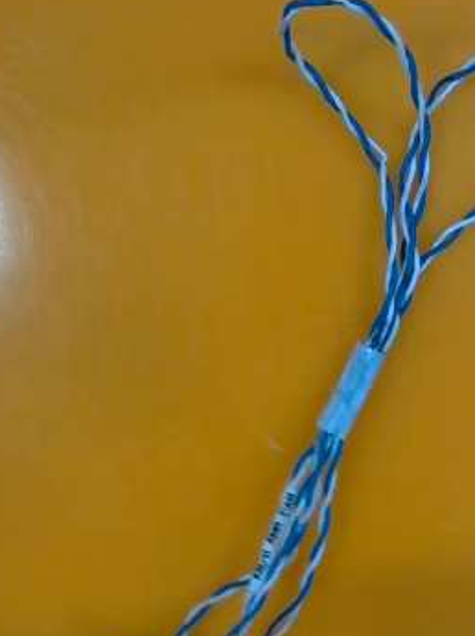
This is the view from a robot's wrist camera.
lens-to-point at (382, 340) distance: 15 cm
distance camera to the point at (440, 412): 15 cm
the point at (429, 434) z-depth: 15 cm
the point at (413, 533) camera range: 16 cm
